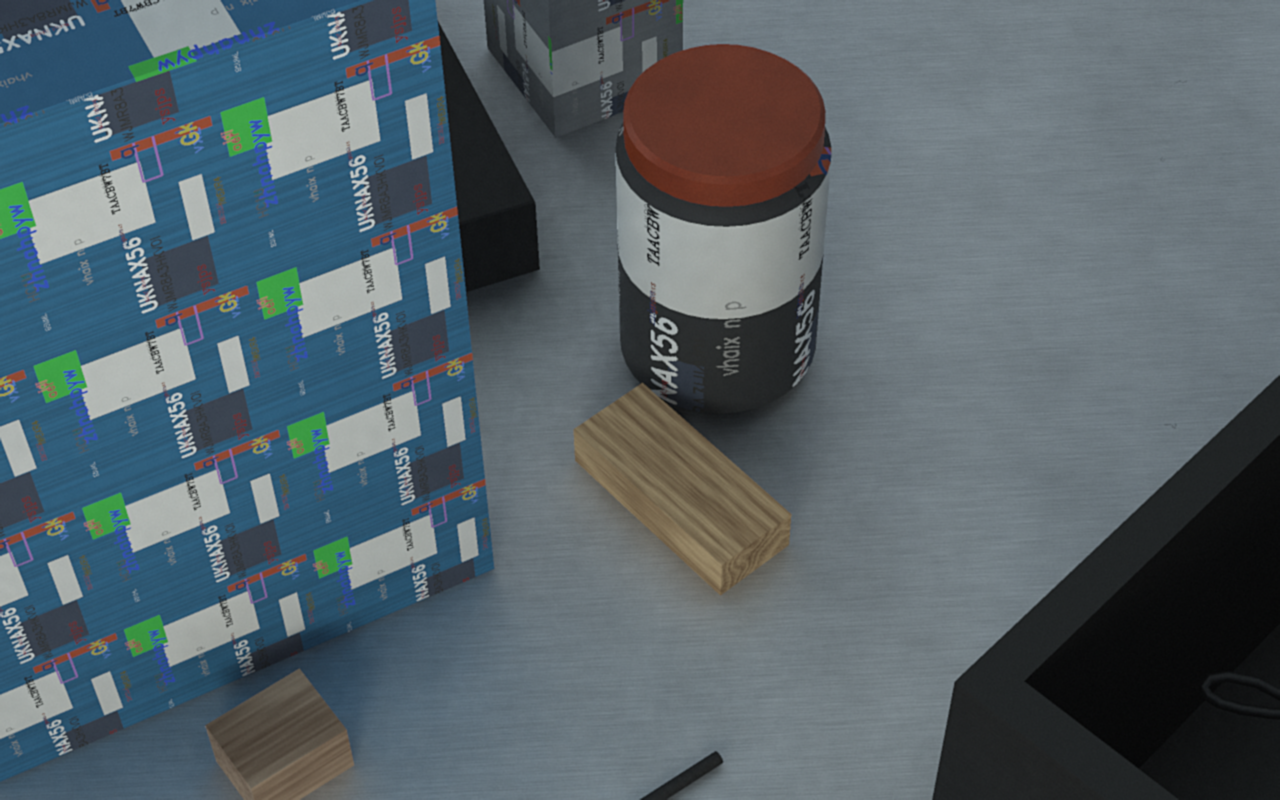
**Which of the block at <281, 742> and pixel <915, 375> is at the front, depth-wise?**
The block at <281, 742>

**How long would a straight line from the block at <281, 742> to the jar at <721, 226> be?**
About 23.5cm

**What's the camera's distance to the jar at <721, 226>?**
About 78.3cm

**What distance separates pixel <111, 467> from the camera?**
About 68.4cm

**How much distance separates the camera from pixel <474, 693>?**
About 79.2cm

**If you stretched a string from pixel <915, 375> straight to pixel <474, 693>, how long would it be?**
About 22.4cm

**Estimate how far pixel <111, 467> lies from pixel <610, 483> in the physical scene.**
About 22.1cm

**Please report the distance between the lens and pixel <610, 483>.**
About 84.3cm

